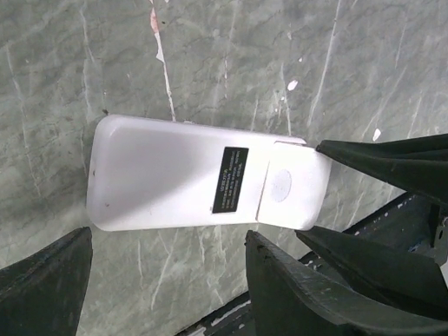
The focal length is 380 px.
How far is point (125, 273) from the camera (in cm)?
20.9
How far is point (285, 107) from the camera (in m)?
0.231
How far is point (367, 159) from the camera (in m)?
0.176
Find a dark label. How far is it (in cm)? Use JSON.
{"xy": [236, 154], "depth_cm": 19.9}
